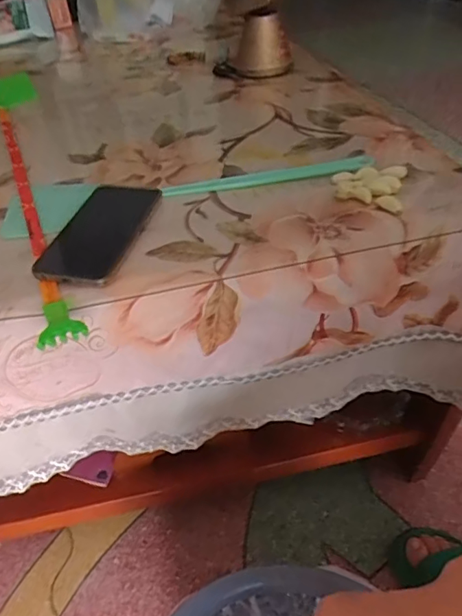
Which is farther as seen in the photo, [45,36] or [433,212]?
[45,36]

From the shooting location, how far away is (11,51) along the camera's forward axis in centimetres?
115.0

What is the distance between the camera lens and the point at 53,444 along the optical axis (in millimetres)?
531

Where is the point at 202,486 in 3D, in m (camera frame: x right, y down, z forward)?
(-0.039, 0.246, 0.686)

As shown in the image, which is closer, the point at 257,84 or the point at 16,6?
the point at 257,84

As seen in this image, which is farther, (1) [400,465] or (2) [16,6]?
(2) [16,6]

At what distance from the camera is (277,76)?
831 millimetres

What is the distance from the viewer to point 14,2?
1185 millimetres

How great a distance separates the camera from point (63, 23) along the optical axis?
4.109ft

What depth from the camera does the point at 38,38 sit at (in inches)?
45.99

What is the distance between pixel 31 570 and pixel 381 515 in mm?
524

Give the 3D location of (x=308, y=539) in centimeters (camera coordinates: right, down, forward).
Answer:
(11.3, 33.9, 73.8)

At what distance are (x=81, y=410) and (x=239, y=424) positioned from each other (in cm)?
18.2

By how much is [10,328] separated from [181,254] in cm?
16.7

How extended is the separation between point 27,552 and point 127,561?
0.507 ft

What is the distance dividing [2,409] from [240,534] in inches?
16.81

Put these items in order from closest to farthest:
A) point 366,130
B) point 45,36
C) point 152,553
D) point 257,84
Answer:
point 366,130 → point 152,553 → point 257,84 → point 45,36

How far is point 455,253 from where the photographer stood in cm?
48.7

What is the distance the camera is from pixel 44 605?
2.240 feet

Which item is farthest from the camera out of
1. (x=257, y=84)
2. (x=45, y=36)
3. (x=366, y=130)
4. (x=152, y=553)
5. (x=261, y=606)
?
(x=45, y=36)

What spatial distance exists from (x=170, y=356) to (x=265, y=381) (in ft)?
0.369

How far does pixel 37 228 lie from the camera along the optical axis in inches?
20.53

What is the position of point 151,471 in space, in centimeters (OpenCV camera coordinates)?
(-10.9, 22.4, 68.0)
